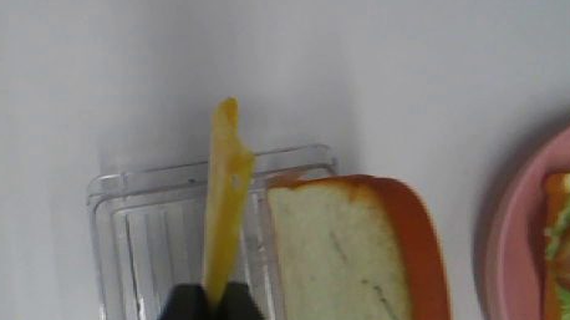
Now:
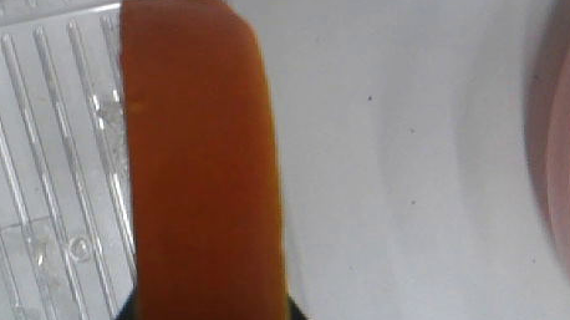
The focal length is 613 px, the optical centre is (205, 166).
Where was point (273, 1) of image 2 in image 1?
hidden
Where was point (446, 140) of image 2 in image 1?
hidden
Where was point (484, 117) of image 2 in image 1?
[454, 264]
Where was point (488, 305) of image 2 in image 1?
out of view
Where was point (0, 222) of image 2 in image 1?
hidden
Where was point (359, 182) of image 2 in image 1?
hidden
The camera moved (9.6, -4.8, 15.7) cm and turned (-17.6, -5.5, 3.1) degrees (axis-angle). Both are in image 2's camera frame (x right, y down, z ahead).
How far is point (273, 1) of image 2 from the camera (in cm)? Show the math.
Same point in image 1: hidden, so can't triangulate
Depth by eye ≈ 20.2 cm
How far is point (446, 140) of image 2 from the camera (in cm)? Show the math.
Same point in image 1: hidden, so can't triangulate
Depth by eye ≈ 21.0 cm
